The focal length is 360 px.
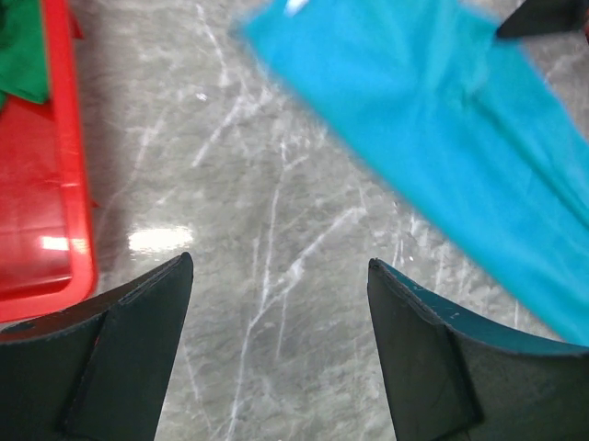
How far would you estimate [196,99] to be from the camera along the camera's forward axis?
32.8 centimetres

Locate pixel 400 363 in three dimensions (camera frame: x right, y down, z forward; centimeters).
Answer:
(3.1, 4.1, 10.4)

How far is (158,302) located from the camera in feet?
0.37

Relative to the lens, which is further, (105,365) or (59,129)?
(59,129)

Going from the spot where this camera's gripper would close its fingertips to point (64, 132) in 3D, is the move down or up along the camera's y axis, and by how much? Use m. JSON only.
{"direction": "up", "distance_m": 0.075}

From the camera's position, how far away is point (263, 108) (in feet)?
1.13

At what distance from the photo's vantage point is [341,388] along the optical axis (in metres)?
0.33

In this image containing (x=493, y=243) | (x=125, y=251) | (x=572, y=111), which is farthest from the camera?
(x=572, y=111)

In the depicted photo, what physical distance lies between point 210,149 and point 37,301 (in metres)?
0.18

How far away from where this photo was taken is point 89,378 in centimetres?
7.7

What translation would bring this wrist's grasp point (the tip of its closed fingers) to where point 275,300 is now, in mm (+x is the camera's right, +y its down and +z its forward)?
(-10, 52, 173)

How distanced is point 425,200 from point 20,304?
1.140ft

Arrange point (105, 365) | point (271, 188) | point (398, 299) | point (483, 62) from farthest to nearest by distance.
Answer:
point (483, 62)
point (271, 188)
point (398, 299)
point (105, 365)

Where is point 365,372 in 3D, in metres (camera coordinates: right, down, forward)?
(0.068, 0.140, 0.335)

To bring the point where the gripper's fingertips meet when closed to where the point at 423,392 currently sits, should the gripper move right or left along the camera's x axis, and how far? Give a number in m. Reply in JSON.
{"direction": "right", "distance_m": 0.037}

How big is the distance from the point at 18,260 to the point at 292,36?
314 mm

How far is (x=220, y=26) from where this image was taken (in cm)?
34.4

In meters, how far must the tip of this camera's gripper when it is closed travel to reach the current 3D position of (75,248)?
0.15

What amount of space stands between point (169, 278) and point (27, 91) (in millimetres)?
252

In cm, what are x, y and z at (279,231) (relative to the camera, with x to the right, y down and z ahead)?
(-1.3, 0.8, 33.2)

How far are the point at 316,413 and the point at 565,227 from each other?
1.186ft

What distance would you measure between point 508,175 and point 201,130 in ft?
1.12

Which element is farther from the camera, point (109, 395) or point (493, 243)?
point (493, 243)

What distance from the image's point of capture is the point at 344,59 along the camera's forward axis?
0.37 m

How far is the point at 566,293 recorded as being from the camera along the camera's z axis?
1.345 ft

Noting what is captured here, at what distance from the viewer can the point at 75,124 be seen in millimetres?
230

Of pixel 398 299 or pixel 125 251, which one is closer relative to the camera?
pixel 398 299
